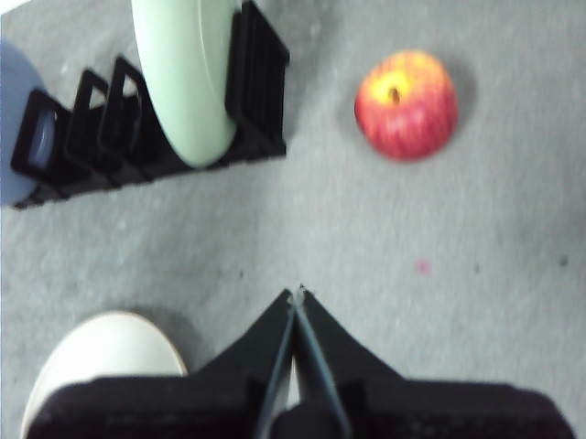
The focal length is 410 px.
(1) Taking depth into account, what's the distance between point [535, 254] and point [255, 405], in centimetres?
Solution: 27.5 centimetres
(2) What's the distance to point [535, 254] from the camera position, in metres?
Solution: 0.282 metres
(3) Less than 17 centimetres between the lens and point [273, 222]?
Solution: no
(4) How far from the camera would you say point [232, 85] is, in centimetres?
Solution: 34.0 centimetres
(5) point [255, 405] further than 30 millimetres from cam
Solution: yes
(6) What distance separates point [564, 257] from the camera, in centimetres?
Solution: 27.5 centimetres
